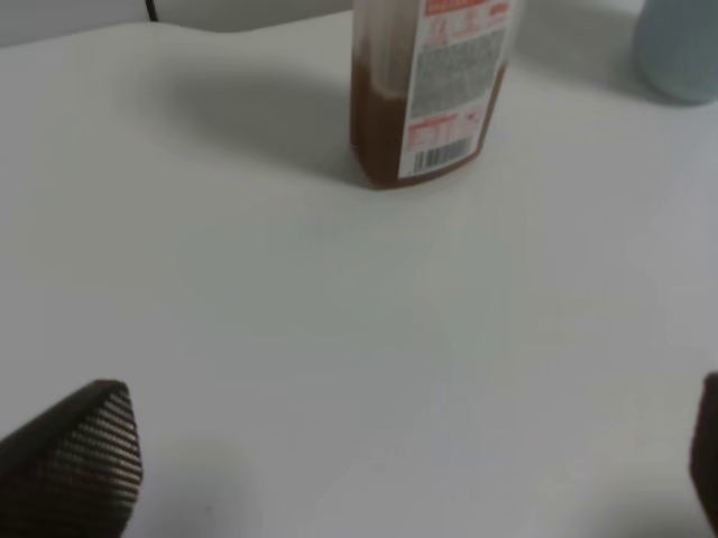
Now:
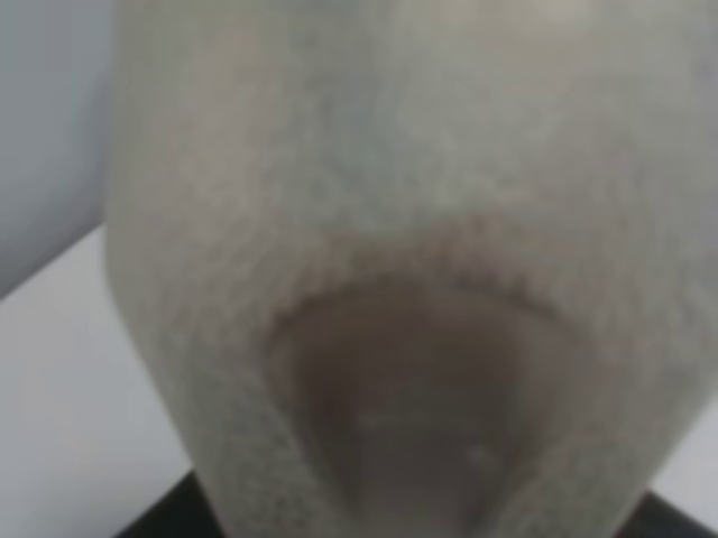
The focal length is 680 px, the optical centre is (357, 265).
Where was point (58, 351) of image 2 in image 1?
[299, 57]
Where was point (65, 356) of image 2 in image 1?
[306, 63]
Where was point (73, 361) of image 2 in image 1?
[315, 69]
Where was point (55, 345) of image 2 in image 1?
[295, 52]
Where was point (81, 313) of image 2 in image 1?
[320, 36]
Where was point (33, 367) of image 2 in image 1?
[272, 61]
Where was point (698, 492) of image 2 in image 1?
out of view
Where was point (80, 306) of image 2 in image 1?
[319, 31]
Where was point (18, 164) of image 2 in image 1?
out of view
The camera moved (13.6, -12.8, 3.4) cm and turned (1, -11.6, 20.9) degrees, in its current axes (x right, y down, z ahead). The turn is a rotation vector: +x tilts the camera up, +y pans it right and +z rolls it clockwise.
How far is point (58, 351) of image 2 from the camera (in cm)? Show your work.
Same point in image 1: (299, 57)
Lens distortion: small
With the camera's turn undone = (299, 57) rotated by (-1, 11.6, -20.9) degrees = (366, 80)
Shift in x = 366 - 58 = 308 px
Pixels from centre = 366 - 357 = 9 px
Depth = (focal length * move right - pixels from centre * move ahead) / shift = (680 * 13.6 - 9 * 3.4) / 308 = (9248 - 30.6) / 308 = 9217.4 / 308 = 29.9 cm
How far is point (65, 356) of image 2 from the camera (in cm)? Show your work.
Same point in image 1: (306, 63)
Lens distortion: small
With the camera's turn undone = (306, 63) rotated by (-1, 11.6, -20.9) degrees = (375, 83)
Shift in x = 375 - 65 = 310 px
Pixels from centre = 375 - 357 = 18 px
Depth = (focal length * move right - pixels from centre * move ahead) / shift = (680 * 13.6 - 18 * 3.4) / 310 = (9248 - 61.2) / 310 = 9186.8 / 310 = 29.6 cm
